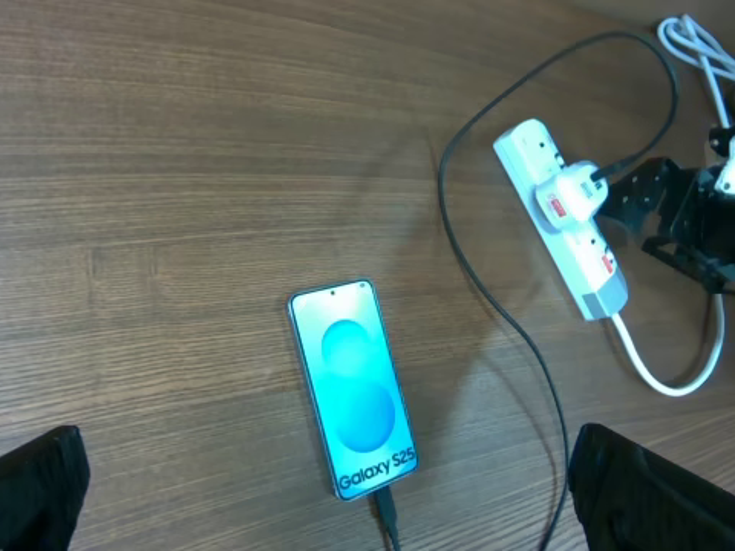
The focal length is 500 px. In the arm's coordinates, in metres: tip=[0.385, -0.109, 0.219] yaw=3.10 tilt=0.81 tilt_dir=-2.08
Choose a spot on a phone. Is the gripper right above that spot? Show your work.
Phone: at (336, 312)
Going straight down, the gripper lands at: (159, 416)
Error right in the picture ≈ 0.115 m
Error up in the picture ≈ 0.074 m
Picture right, in the arm's axes = (cos(yaw), sin(yaw)) = (cos(3.10), sin(3.10)) = (-0.999, 0.042)
Picture up, in the arm's axes = (-sin(yaw), cos(yaw)) = (-0.042, -0.999)
Move = error right · picture right + error up · picture up = 0.115 · (-0.999, 0.042) + 0.074 · (-0.042, -0.999) = (-0.118, -0.069) m
Target = tip + move = (0.385, -0.109) + (-0.118, -0.069) = (0.267, -0.178) m
Length of the move = √((-0.118)² + (-0.069)²) = 0.137 m
Lined up (within 0.02 m)? 0.137 ≥ 0.02, so no
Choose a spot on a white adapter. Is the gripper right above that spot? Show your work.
White adapter: at (561, 193)
Going straight down, the gripper lands at: (159, 416)
Error right in the picture ≈ 0.316 m
Error up in the picture ≈ 0.192 m
Picture right, in the arm's axes = (cos(yaw), sin(yaw)) = (cos(3.10), sin(3.10)) = (-0.999, 0.042)
Picture up, in the arm's axes = (-sin(yaw), cos(yaw)) = (-0.042, -0.999)
Move = error right · picture right + error up · picture up = 0.316 · (-0.999, 0.042) + 0.192 · (-0.042, -0.999) = (-0.324, -0.179) m
Target = tip + move = (0.385, -0.109) + (-0.324, -0.179) = (0.061, -0.288) m
Length of the move = √((-0.324)² + (-0.179)²) = 0.370 m
Lined up (within 0.02 m)? 0.370 ≥ 0.02, so no
